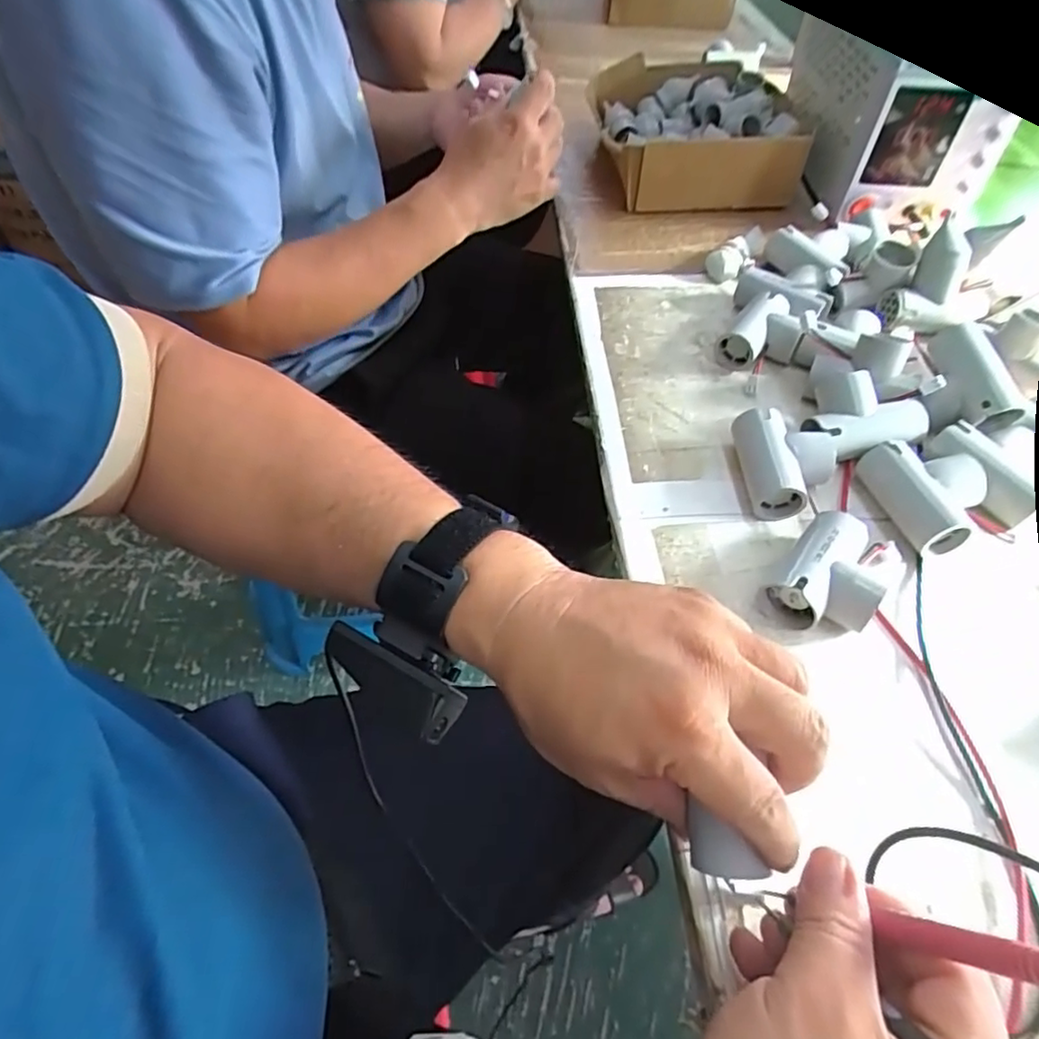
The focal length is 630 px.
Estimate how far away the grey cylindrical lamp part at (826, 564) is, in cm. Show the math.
Edges: (865, 524), (810, 623)
True span ≈ 6.6 cm
Span in pixels = √((865 − 810)² + (623 − 524)²) = 113 px
Depth = focal length × true span ÷ span in pixels = 630 × 6.6 ÷ 113 = 36.8 cm
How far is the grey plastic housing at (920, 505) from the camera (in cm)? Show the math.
Edges: (855, 475), (985, 475)
True span ≈ 8.5 cm
Span in pixels = 985 − 855 = 130 px
Depth = focal length × true span ÷ span in pixels = 630 × 8.5 ÷ 130 = 41.2 cm
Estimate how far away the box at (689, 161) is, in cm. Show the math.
Edges: (600, 136), (813, 136)
True span ≈ 24.5 cm
Span in pixels = 813 − 600 = 213 px
Depth = focal length × true span ÷ span in pixels = 630 × 24.5 ÷ 213 = 72.5 cm
